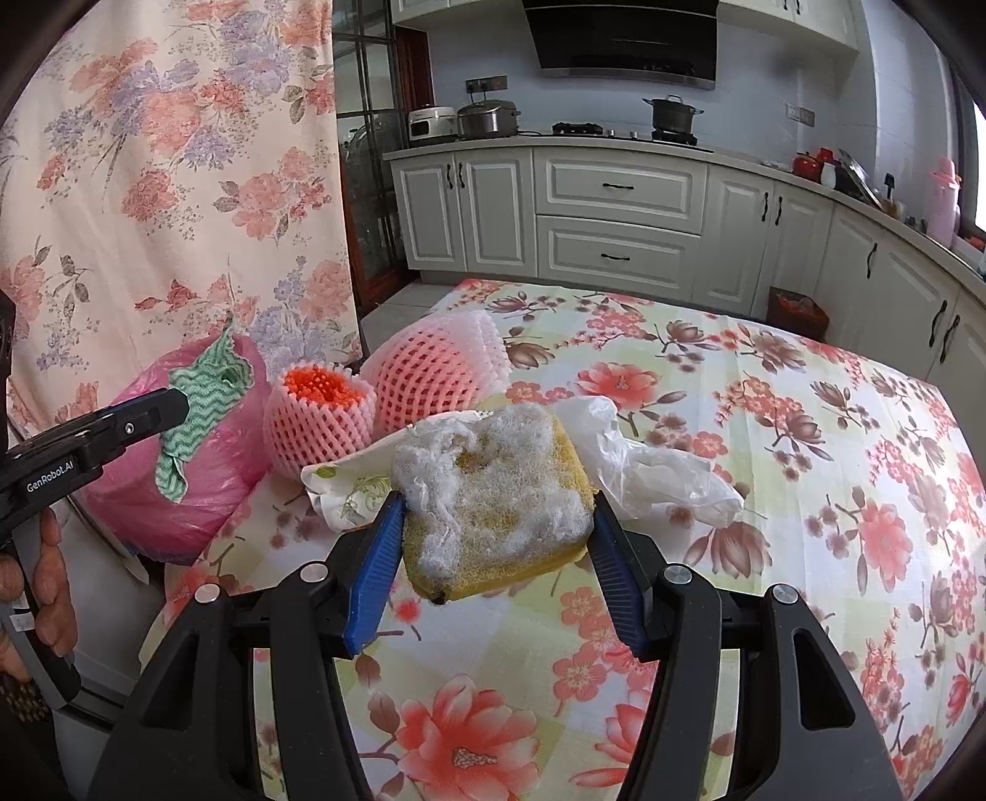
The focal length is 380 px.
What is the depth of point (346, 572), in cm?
7.7
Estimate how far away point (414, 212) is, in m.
1.760
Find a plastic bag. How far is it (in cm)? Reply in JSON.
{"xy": [638, 477], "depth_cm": 20.3}
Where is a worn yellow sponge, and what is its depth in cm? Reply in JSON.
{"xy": [498, 490], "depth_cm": 11.1}
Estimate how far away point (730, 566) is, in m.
0.193
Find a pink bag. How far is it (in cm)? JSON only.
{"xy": [231, 460], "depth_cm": 24.9}
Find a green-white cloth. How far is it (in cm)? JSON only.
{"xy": [217, 379], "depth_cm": 17.0}
